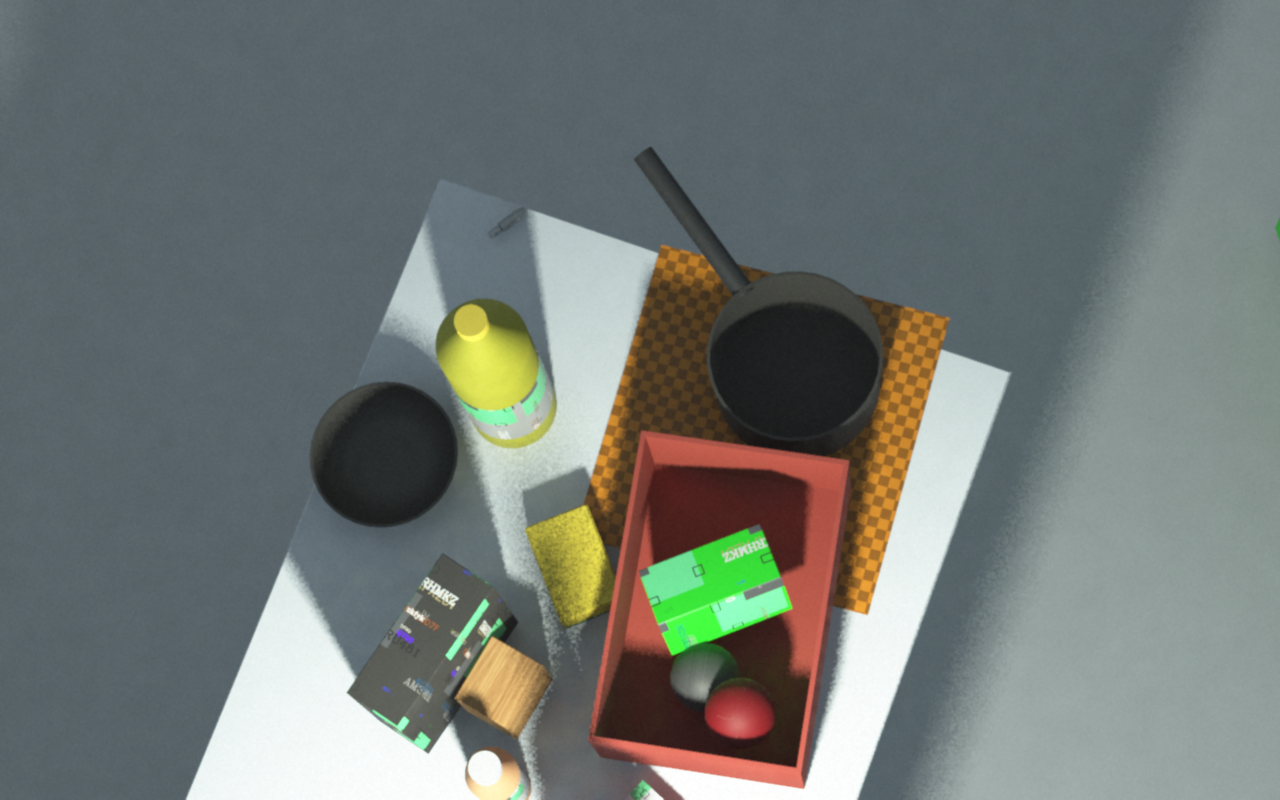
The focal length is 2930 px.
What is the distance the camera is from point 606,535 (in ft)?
9.492

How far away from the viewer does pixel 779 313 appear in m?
2.931

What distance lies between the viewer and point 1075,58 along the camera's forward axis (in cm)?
388.4

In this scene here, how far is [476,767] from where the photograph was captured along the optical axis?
2694mm

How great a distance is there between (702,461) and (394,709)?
0.403 meters

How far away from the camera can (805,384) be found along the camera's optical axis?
9.549 ft

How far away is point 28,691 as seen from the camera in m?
3.787

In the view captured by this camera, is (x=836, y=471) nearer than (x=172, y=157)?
Yes

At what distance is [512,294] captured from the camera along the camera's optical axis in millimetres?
2965

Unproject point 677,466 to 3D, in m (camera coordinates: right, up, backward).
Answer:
(0.037, -0.066, -2.897)

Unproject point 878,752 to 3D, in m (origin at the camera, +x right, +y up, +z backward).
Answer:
(0.299, -0.443, -3.676)

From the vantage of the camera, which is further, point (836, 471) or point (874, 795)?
point (874, 795)

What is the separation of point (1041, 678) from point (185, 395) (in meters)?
1.177

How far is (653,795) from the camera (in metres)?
2.794

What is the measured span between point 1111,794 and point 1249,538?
37.1cm

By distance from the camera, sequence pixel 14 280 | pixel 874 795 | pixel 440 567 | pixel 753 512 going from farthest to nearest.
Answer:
1. pixel 14 280
2. pixel 874 795
3. pixel 753 512
4. pixel 440 567

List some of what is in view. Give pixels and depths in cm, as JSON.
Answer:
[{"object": "plug", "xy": [508, 222], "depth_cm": 297.3}, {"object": "bottle", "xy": [496, 372], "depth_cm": 268.7}]

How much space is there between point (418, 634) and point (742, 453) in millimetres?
358
